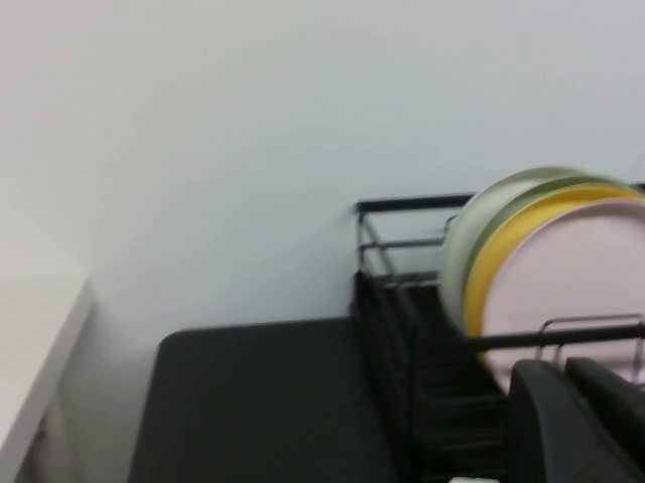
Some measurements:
Along the viewing axis, the spot at pixel x=147, y=31 lies beyond the spot at pixel x=516, y=305 by 10.0 centimeters.
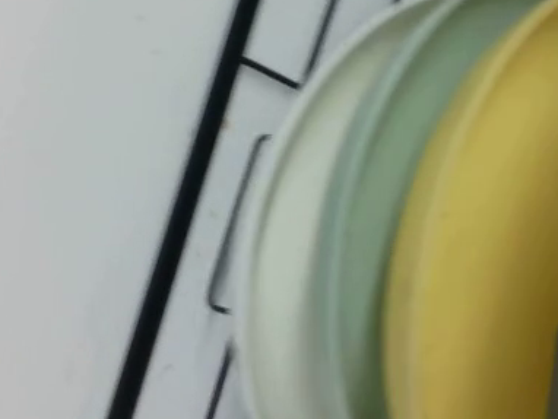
Along the viewing axis, the spot at pixel x=325, y=24 lies beyond the spot at pixel x=332, y=370 by 23.4 centimeters.
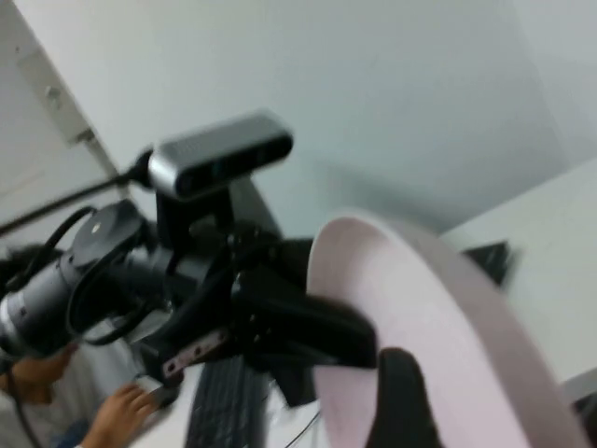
Along the viewing axis, the spot at pixel x=137, y=76 lies beyond the spot at pixel x=279, y=288 by 68.0 centimeters.
